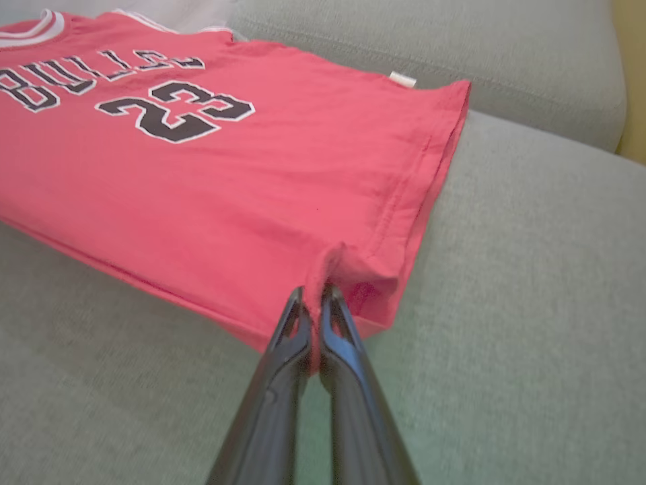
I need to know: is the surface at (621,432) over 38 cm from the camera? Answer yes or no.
No

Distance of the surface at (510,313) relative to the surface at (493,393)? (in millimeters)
47 mm

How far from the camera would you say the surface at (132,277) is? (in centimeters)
15.0 cm

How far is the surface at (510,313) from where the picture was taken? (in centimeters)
18.6 cm

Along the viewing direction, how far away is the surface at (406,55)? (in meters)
0.420 m

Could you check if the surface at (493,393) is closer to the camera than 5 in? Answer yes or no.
No

